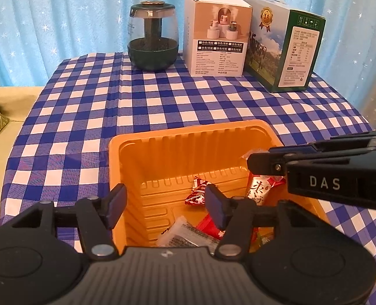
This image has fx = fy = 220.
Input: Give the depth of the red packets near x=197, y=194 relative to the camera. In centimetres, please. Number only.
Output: 26.3
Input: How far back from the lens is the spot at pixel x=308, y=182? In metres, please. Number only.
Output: 0.110
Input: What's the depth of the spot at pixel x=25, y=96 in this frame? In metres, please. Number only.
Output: 0.730
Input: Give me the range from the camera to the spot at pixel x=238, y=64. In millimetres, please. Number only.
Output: 485
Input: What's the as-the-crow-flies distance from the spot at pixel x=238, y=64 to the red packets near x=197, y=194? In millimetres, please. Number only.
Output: 360
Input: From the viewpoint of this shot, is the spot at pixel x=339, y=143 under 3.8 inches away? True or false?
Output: False.
